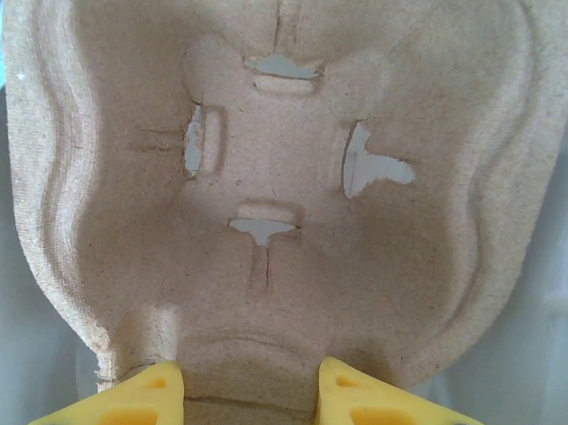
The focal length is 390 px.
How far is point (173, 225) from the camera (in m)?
0.114
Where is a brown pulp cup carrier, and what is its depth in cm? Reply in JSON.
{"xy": [269, 169], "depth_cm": 11.8}
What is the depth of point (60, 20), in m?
0.069
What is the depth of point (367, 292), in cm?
10.1
